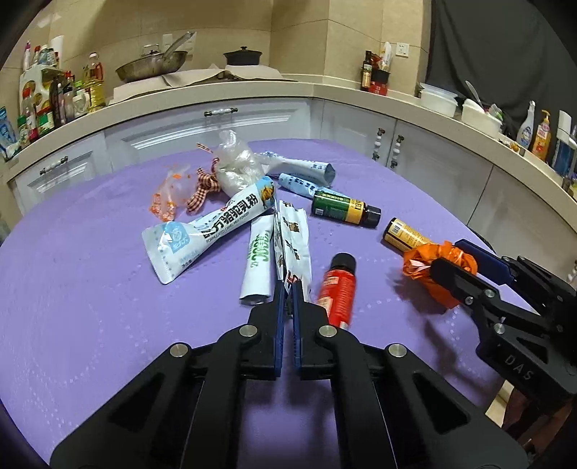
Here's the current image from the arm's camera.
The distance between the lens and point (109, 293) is 13cm.
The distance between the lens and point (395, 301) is 15cm.
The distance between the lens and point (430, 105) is 70cm.
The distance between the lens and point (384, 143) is 66cm.
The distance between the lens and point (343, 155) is 39cm.
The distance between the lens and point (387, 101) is 57cm.
